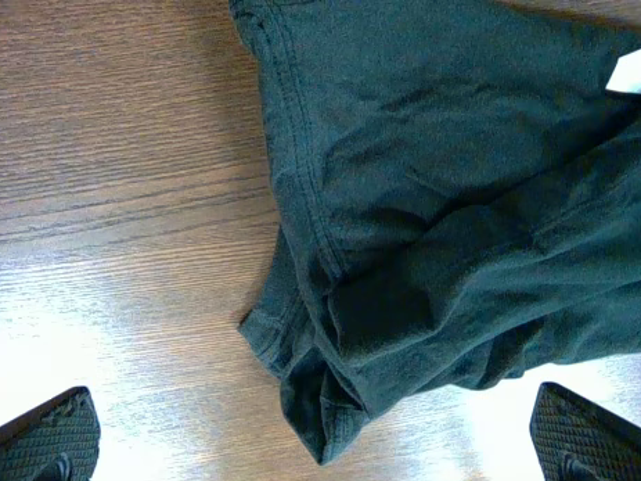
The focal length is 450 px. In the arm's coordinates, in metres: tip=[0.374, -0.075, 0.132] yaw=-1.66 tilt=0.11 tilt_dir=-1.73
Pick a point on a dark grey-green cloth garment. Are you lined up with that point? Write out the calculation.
Dark grey-green cloth garment: pixel (518, 205)
Going straight down, the gripper lands at: (287, 209)
Offset right in the image ≈ 0.101 m
Offset up in the image ≈ 0.002 m
Image right, in the arm's axes = (cos(yaw), sin(yaw)) = (cos(-1.66), sin(-1.66)) = (-0.089, -0.996)
Image up, in the arm's axes = (-sin(yaw), cos(yaw)) = (0.996, -0.089)
Move = offset right × image right + offset up × image up = 0.101 × (-0.089, -0.996) + 0.002 × (0.996, -0.089) = (-0.007, -0.101) m
Goal = tip + move = (0.374, -0.075) + (-0.007, -0.101) = (0.367, -0.176) m
Distance to move = √((-0.007)² + (-0.101)²) = 0.101 m
Lined up (within 0.02 m)? 0.101 ≥ 0.02, so no
